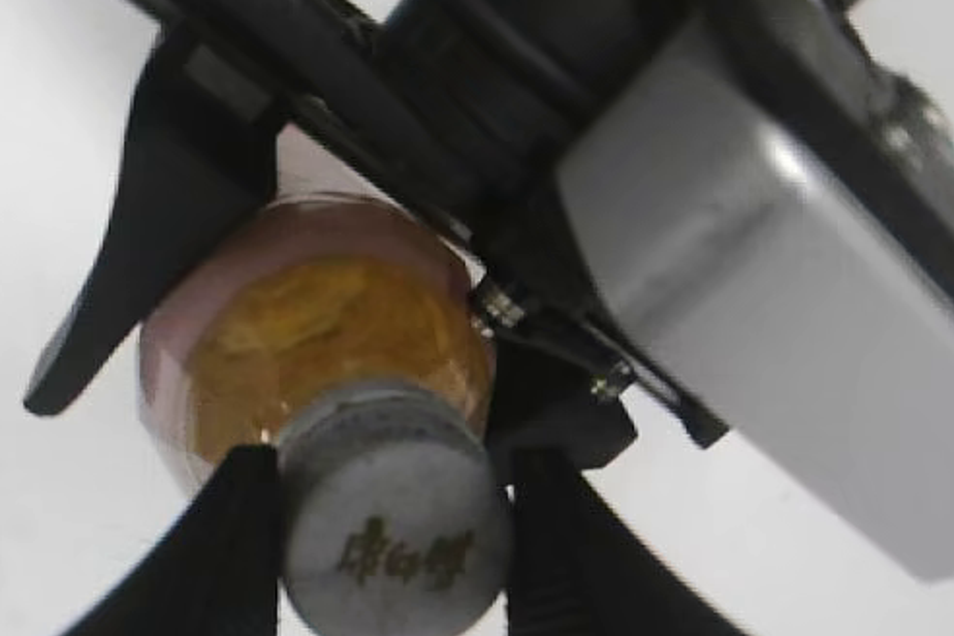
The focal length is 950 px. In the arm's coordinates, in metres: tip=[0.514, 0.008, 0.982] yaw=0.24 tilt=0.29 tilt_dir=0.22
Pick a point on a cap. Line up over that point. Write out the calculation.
Cap: at (394, 543)
Where the gripper would land: (398, 523)
Error right in the image ≈ -0.003 m
Error up in the image ≈ 0.002 m
Image right, in the arm's axes = (cos(yaw), sin(yaw)) = (cos(0.24), sin(0.24)) = (0.971, 0.238)
Image up, in the arm's axes = (-sin(yaw), cos(yaw)) = (-0.238, 0.971)
Move = error right × image right + error up × image up = -0.003 × (0.971, 0.238) + 0.002 × (-0.238, 0.971) = (-0.003, 0.001) m
Target = tip + move = (0.514, 0.008) + (-0.003, 0.001) = (0.511, 0.009) m
Length of the move = √((-0.003)² + 0.001²) = 0.003 m
Lined up before moving (within 0.02 m)? 0.003 < 0.02, so yes
